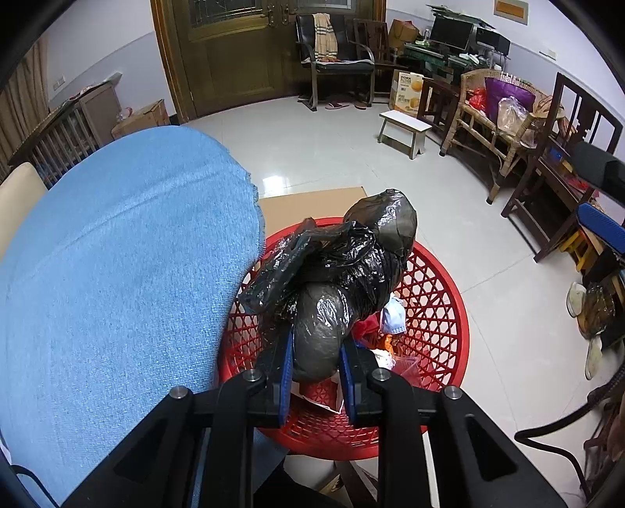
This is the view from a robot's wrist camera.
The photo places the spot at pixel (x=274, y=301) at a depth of 10.5 centimeters.
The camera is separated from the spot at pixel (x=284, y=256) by 10.9 centimeters.
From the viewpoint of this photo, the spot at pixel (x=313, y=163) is 127.5 centimeters away.
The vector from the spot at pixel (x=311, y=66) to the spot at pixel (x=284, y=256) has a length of 207.3 centimeters.
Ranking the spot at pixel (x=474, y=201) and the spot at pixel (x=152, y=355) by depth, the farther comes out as the spot at pixel (x=474, y=201).
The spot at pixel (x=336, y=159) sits 129.1 centimeters from the camera.
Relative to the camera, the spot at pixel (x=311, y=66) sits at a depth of 141.9 centimeters.
